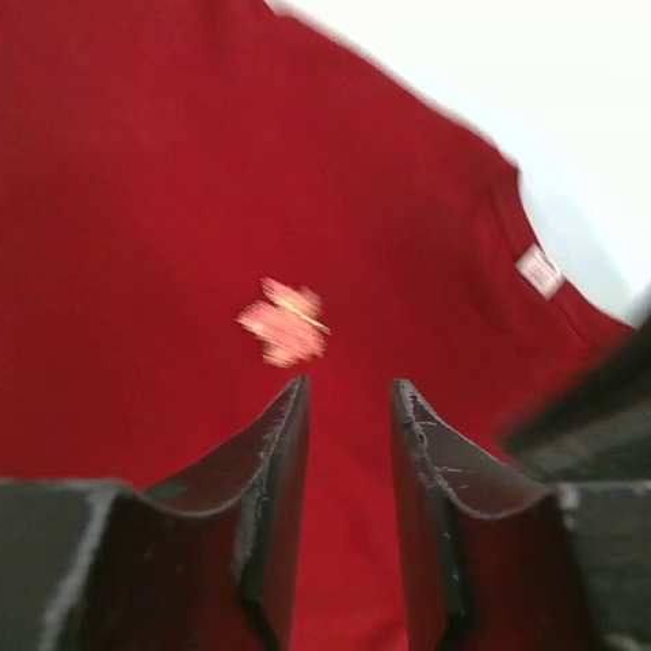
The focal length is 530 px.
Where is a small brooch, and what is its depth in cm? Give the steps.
Pixel: (288, 328)
Endpoints: (255, 303), (323, 350)
Size in the image = sqrt((323 - 255)**2 + (350 - 303)**2) = 83 px
Actual size ~ 4.5 cm
Depth = focal length * actual size / size in the image = 530 * 4.5 / 83 = 28.7 cm
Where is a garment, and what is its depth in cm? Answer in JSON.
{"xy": [134, 159], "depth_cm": 27.3}
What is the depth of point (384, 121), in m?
0.329
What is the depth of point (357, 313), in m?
0.303
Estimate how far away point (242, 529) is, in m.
0.061
